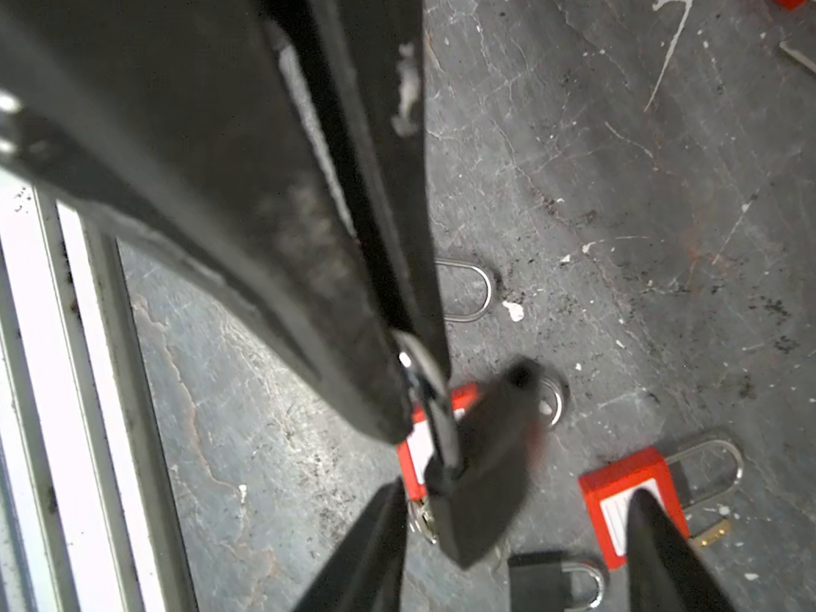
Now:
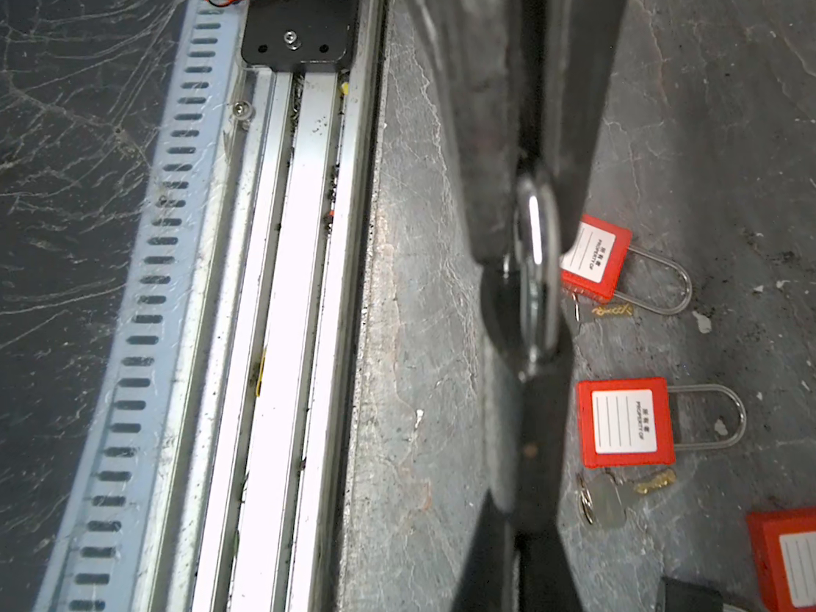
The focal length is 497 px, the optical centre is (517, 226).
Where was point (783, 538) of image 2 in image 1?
[603, 503]
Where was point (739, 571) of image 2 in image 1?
[578, 527]
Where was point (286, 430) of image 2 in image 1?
[105, 550]
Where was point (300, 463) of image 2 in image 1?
[133, 570]
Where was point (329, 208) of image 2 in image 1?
[71, 294]
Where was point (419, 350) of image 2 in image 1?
[223, 426]
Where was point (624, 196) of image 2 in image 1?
hidden
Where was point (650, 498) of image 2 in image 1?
hidden
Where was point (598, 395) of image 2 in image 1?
hidden
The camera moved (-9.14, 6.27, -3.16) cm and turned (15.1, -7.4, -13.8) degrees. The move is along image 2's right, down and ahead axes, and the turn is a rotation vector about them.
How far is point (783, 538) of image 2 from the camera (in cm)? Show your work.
Same point in image 1: (603, 503)
Lens distortion: small, but non-square pixels can throw off triangulation
Depth ≈ 23.2 cm
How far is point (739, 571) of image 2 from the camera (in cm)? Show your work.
Same point in image 1: (578, 527)
Lens distortion: small, but non-square pixels can throw off triangulation
Depth ≈ 24.6 cm
